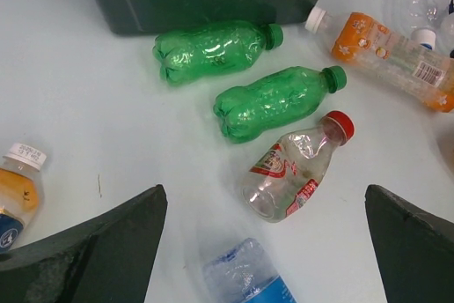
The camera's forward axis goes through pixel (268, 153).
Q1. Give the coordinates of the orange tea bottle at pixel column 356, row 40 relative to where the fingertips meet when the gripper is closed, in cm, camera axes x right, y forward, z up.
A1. [10.8, 26.3, 15.4]

